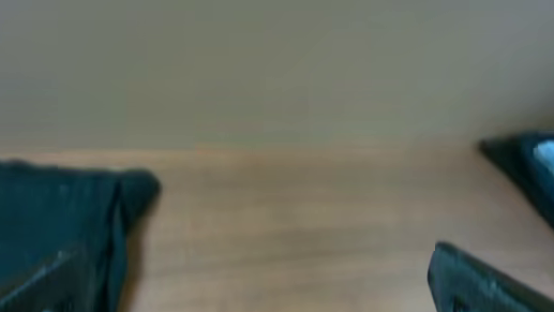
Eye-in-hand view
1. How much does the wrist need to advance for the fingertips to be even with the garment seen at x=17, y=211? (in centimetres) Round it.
26 centimetres
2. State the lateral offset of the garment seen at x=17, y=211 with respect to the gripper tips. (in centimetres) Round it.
left: 30 centimetres
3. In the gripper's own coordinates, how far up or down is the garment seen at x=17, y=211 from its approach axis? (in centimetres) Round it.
down: 20 centimetres
